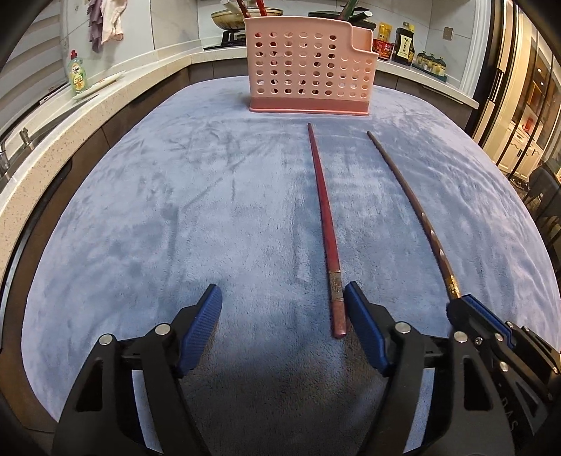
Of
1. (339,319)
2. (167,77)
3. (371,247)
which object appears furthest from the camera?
(167,77)

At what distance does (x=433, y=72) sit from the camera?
0.74m

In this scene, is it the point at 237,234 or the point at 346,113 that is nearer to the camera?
the point at 237,234

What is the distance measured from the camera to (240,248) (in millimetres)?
139

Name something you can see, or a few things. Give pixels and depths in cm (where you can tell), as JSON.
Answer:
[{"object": "green dish soap bottle", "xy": [77, 71]}, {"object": "kitchen counter", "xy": [105, 94]}, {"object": "pink perforated utensil holder", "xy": [310, 66], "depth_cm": 22.4}, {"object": "red chopstick", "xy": [324, 218], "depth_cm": 15.2}, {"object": "blue cloth", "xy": [175, 210], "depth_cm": 15.9}]

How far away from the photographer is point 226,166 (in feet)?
0.64

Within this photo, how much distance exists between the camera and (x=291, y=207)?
0.16 m

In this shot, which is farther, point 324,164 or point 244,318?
point 324,164

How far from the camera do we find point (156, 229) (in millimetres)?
147

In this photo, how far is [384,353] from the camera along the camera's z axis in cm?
6.2

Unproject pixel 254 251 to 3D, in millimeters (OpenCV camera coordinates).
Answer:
(-17, 16, 138)

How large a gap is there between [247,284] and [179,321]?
51mm

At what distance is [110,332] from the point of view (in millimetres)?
96

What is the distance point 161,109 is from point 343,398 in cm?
47.6

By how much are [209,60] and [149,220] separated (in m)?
0.72

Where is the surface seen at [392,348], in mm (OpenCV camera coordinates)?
(42, 45, 63)

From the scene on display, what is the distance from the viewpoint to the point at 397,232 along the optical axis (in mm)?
148

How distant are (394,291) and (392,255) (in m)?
0.03
